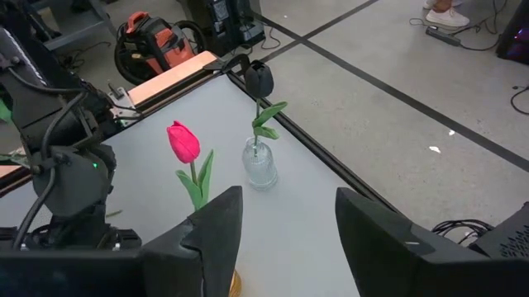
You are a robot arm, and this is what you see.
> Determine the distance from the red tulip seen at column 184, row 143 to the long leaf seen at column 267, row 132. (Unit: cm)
They're about 14.4 cm apart.
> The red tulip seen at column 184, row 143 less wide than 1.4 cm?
No.
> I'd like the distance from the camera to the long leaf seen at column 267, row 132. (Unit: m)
0.389 m, roughly.
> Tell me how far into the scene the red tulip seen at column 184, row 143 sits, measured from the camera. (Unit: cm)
27.5 cm from the camera.
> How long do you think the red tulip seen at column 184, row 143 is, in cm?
It measures roughly 4.3 cm.
